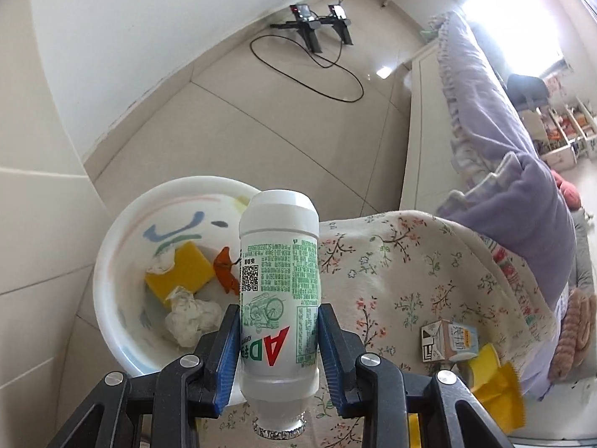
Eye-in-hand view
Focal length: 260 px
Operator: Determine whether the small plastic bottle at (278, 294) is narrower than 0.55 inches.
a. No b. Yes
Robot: a
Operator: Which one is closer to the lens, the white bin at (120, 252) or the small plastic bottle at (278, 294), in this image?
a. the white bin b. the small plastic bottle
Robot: b
